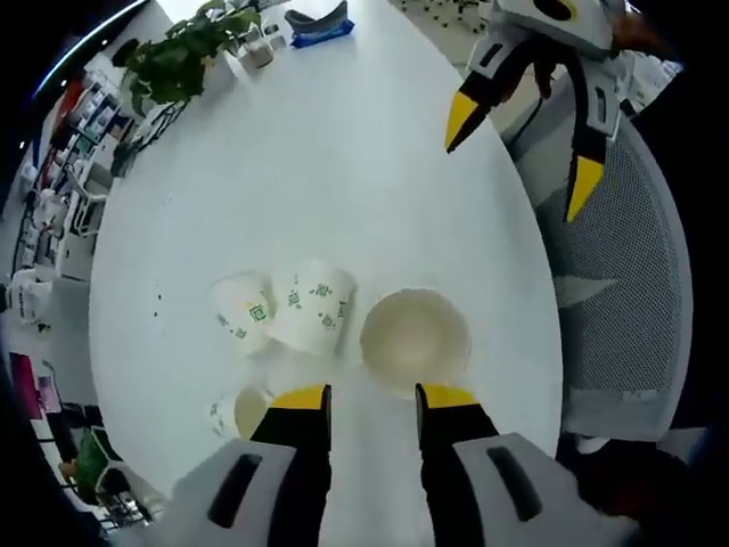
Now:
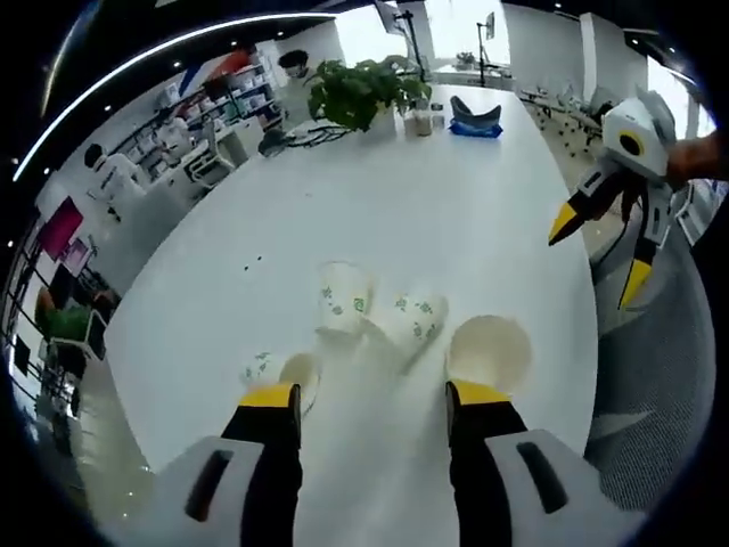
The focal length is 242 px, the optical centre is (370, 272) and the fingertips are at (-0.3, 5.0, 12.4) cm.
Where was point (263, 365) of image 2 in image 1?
[220, 420]
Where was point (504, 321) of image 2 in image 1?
[425, 294]
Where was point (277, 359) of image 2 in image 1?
[226, 410]
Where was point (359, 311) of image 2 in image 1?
[262, 320]
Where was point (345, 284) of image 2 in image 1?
[235, 303]
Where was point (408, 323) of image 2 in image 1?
[312, 318]
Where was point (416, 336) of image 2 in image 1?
[328, 328]
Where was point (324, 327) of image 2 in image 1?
[241, 357]
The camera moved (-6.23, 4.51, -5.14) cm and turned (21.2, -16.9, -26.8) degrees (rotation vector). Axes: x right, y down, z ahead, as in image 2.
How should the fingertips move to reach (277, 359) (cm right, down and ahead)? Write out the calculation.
Same point in image 1: (226, 410)
Lens distortion: significant, but it mostly cancels in the depth
Corrected for the turn = (226, 410) rotated by (-21.2, 16.9, 26.8) degrees = (218, 440)
Parallax in y = 440 − 359 = 81 px
Pixels from centre = 440 − 272 = 168 px
Depth = (focal length × move down − pixels from centre × move ahead) / parallax = (242 × 4.51 − 168 × (-5.14)) / 81 = (1091.42 − (-863.52)) / 81 = 1954.94 / 81 = 24.1 cm
Right of the camera ≈ -10.4 cm
Down from the camera ≈ 9.7 cm
Offset = (right, down, depth) − fingertips = (-10.4, 9.7, 24.1) − (-0.3, 5.0, 12.4) = (-10.1, 4.7, 11.7) cm
Is that point where the fingertips would close? no
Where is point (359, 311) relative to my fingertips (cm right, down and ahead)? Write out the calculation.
Same point in image 1: (262, 320)
Lens distortion: too large to triangulate
Depth ≈ 27.9 cm
Right of the camera = (x − centre x) × depth / focal length = (359 − 370) × 27.9 / 242 = -1.3 cm
Down from the camera = (y − centre y) × depth / focal length = (311 − 272) × 27.9 / 242 = 4.5 cm
Offset = (right, down, depth) − fingertips = (-1.3, 4.5, 27.9) − (-0.3, 5.0, 12.4) = (-1.0, -0.5, 15.5) cm
Is that point where the fingertips would close? no
